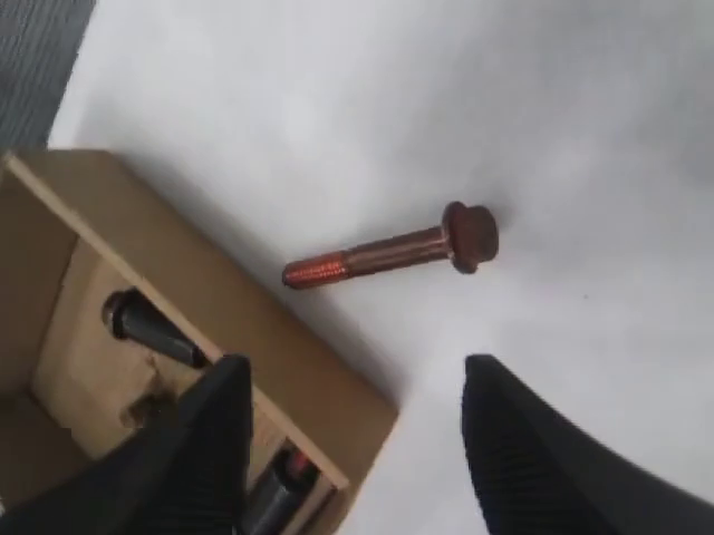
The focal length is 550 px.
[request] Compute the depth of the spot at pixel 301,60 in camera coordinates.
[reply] approximately 0.187m
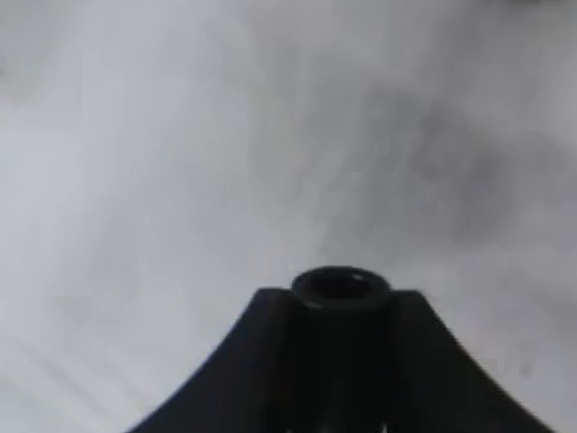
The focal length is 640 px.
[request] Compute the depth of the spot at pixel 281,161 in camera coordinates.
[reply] approximately 0.159m
